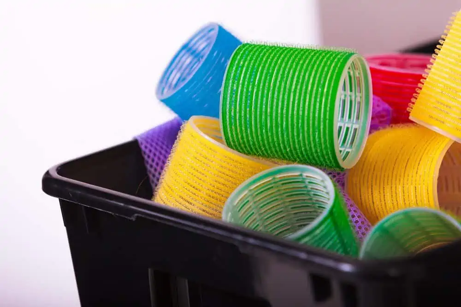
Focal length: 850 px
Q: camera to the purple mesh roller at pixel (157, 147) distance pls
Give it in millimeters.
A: Close to 400 millimeters.
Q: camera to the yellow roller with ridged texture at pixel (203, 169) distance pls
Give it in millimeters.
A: Close to 349 millimeters.
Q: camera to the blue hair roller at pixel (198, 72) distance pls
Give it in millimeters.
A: Close to 377 millimeters.
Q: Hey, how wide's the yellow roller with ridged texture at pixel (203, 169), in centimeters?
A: 3.4 centimeters or so.
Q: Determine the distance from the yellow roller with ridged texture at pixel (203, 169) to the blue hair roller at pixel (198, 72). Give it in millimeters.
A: Approximately 51 millimeters.
